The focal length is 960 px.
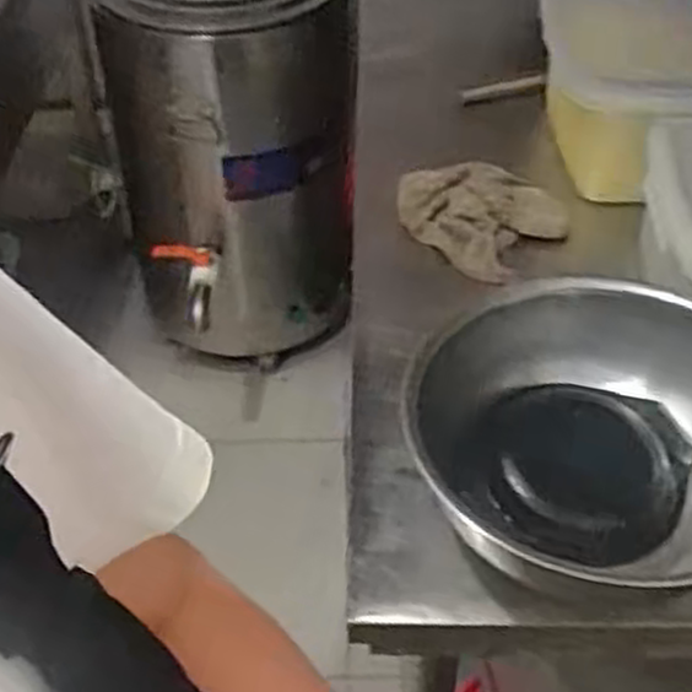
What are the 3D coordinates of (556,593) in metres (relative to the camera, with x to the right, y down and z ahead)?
(0.156, 0.183, 0.703)

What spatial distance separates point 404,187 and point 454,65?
29.3cm

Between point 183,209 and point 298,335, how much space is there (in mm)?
368

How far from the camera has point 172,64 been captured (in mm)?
1616

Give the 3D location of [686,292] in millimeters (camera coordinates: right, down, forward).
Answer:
(283, -44, 794)

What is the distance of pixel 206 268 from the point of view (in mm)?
1748

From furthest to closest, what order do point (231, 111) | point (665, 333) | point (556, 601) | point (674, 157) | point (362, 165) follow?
point (231, 111), point (362, 165), point (674, 157), point (665, 333), point (556, 601)

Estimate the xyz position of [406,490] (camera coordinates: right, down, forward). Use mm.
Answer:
(50, 118, 778)

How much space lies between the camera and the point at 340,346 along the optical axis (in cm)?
198.3

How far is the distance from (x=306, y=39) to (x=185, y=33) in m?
0.210

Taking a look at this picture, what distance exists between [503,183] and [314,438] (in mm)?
939

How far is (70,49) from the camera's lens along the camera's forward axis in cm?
211.7

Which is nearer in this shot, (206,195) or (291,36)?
(291,36)

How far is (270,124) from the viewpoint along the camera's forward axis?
1.643 meters

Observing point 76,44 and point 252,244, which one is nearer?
point 252,244

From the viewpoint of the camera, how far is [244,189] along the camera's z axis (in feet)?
5.663

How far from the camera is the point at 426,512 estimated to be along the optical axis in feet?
2.475

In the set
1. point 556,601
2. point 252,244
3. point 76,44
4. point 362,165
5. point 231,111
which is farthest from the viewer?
point 76,44

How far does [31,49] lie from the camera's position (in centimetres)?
211.5

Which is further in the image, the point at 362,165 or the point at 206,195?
the point at 206,195

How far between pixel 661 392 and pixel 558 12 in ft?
1.843

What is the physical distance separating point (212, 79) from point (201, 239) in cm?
31.8

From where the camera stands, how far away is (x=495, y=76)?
126.0 centimetres
